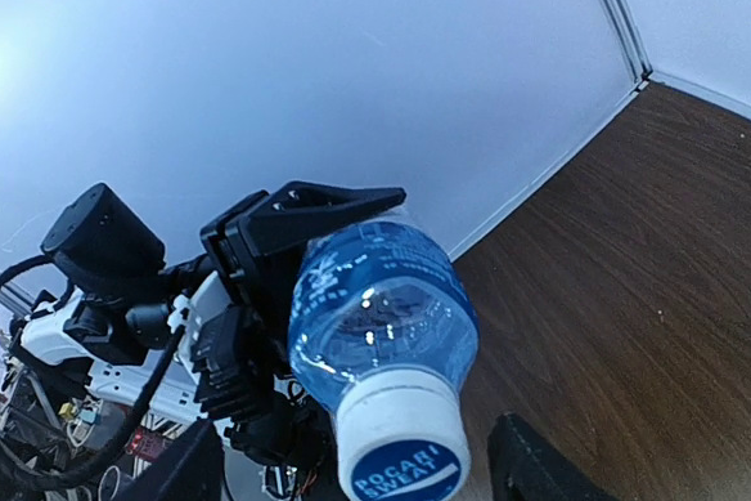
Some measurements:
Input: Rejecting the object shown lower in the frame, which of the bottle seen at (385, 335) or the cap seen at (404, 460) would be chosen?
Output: the bottle
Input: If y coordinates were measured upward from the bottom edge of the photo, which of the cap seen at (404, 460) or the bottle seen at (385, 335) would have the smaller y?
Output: the cap
